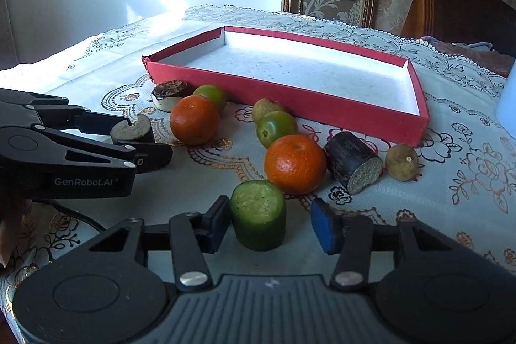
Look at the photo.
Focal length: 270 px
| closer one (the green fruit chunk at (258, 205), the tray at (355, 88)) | the green fruit chunk |
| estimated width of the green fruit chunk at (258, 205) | 1.1 inches |
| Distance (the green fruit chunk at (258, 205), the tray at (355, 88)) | 9.1 inches |
